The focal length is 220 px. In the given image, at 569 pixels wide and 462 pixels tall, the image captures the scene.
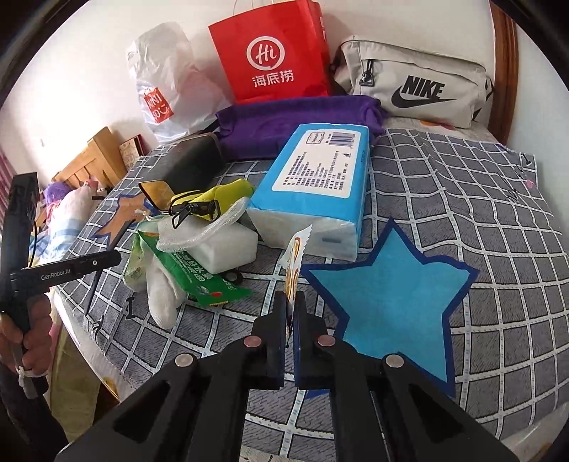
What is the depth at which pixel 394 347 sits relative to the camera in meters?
0.132

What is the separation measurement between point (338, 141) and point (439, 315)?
190 mm

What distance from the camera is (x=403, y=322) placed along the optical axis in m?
0.141

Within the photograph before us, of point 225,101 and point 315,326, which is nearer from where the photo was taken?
point 315,326

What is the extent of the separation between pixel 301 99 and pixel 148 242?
1.367 feet

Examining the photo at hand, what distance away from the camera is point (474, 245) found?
16.1cm

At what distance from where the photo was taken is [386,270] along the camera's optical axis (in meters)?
0.172

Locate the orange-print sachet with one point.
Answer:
(293, 263)

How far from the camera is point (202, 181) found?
0.298 meters

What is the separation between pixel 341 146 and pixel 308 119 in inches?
9.38

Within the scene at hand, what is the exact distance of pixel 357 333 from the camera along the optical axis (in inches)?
5.78

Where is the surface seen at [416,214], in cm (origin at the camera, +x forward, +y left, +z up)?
(20.3, -13.5, 3.0)

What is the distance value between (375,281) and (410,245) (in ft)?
0.178

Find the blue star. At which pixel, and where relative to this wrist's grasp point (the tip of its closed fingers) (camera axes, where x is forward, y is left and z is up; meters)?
(388, 299), offset (0.027, -0.077, -0.008)

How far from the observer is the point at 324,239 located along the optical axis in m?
0.175

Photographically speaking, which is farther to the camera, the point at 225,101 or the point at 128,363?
the point at 225,101

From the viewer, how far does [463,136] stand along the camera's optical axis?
294mm

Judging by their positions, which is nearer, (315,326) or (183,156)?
(315,326)

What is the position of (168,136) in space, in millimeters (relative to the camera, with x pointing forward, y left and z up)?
(491, 334, 293)
